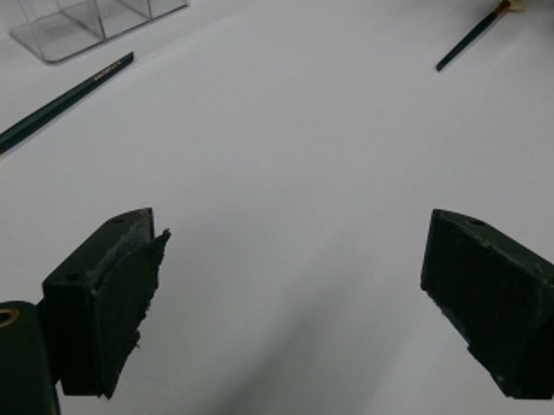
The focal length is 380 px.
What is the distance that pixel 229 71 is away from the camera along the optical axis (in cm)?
25.9

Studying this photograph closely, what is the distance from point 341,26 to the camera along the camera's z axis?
1.022 ft

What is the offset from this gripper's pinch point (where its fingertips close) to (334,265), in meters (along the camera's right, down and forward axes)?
(0.023, 0.020, 0.066)

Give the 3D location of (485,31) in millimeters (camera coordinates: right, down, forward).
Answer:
(179, -152, 331)

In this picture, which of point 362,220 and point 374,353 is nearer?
point 374,353

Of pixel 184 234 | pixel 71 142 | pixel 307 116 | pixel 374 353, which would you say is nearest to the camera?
pixel 374 353

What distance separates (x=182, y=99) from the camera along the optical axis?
237mm

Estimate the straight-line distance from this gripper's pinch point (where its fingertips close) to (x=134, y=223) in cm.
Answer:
4.6

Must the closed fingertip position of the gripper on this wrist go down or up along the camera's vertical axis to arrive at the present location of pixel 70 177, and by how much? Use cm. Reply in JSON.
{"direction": "up", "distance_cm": 2.4}

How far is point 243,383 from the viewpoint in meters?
0.14

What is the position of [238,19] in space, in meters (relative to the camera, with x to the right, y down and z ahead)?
(-0.032, -0.151, 0.300)

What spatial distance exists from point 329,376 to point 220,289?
5.7 centimetres

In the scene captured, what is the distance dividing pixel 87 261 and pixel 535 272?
0.08 meters

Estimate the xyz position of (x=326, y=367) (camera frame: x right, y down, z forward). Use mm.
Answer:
(19, 64, 151)

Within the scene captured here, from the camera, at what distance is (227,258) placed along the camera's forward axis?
17.5cm

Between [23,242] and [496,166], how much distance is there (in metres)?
0.26

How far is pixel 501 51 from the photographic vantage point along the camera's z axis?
12.44 inches

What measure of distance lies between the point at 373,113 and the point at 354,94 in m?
0.02

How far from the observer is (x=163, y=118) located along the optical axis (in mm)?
226

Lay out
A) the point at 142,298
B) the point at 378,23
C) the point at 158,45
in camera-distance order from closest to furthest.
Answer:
the point at 142,298 → the point at 158,45 → the point at 378,23

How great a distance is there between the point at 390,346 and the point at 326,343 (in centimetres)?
2.7

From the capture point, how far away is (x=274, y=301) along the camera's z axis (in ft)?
0.54

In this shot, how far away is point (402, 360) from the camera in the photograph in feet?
0.51

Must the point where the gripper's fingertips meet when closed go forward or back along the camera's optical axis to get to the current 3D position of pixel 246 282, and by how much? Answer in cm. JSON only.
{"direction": "forward", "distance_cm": 5.5}

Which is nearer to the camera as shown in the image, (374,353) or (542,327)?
(542,327)
